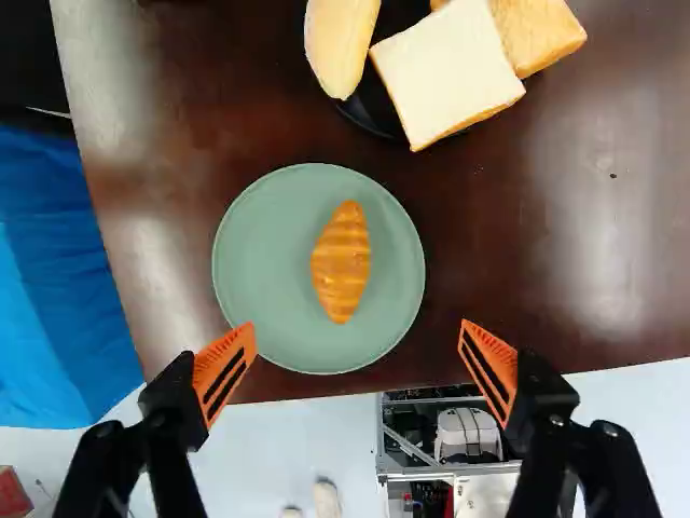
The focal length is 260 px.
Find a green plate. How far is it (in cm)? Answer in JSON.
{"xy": [259, 292], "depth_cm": 32.4}
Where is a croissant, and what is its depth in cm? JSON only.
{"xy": [341, 263], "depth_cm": 27.4}
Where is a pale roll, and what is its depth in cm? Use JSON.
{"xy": [341, 43], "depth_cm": 22.5}
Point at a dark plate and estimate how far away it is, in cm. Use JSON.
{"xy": [366, 116], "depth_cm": 28.0}
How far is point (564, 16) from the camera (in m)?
0.223
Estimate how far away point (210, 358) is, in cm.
13.3
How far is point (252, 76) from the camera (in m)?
0.285
